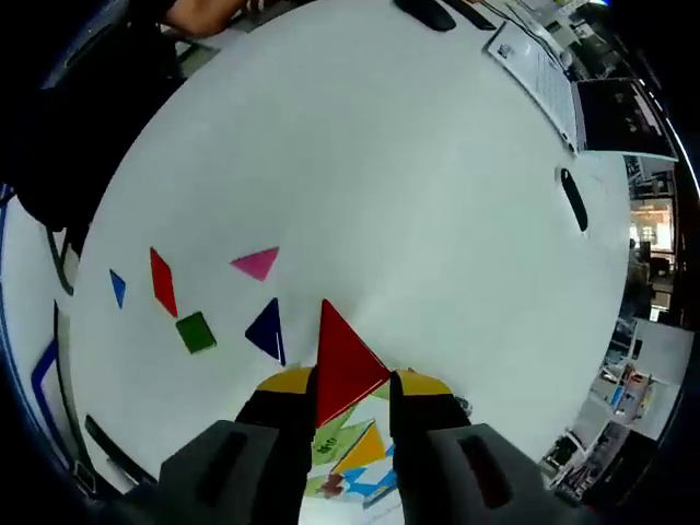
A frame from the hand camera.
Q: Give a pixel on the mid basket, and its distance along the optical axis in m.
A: I'd need a view that shows the mid basket, and this one doesn't.
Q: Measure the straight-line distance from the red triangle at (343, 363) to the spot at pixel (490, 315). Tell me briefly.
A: From the red triangle at (343, 363) to the spot at pixel (490, 315) it is 0.178 metres.
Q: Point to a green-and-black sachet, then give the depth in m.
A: No green-and-black sachet in view, so I can't say.
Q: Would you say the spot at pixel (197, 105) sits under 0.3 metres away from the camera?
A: yes
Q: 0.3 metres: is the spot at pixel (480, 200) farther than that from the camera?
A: no
